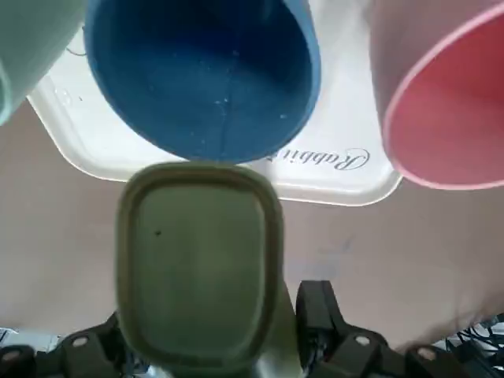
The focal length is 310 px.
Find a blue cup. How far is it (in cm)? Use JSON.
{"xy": [201, 87], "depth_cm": 15.3}
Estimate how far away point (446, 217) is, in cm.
31.5
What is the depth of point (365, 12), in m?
0.175
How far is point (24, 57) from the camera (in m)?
0.117
